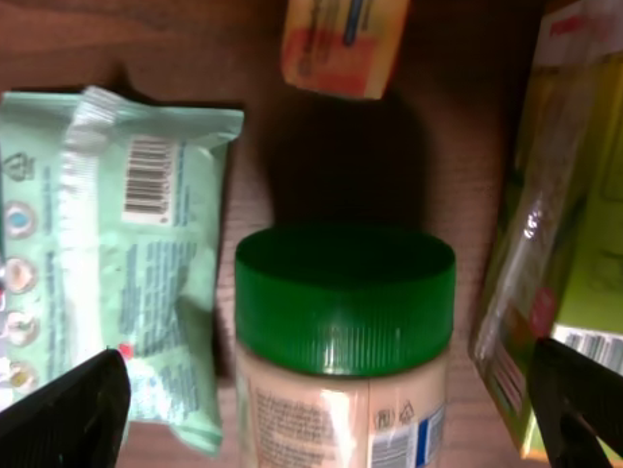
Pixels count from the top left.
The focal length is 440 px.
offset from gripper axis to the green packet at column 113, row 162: Left: 66 millimeters, up: 31 millimeters
